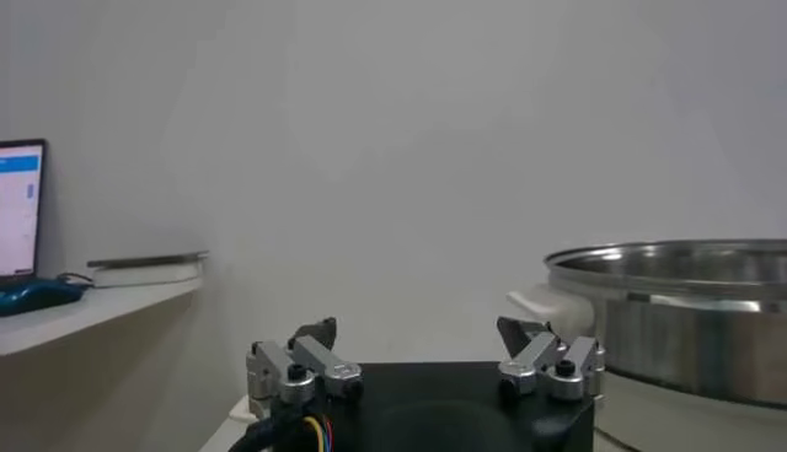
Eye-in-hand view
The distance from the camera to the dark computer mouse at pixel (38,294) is 44.0 cm.
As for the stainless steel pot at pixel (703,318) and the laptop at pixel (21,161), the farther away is the laptop.
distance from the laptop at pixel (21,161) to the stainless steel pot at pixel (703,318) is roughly 90.5 cm
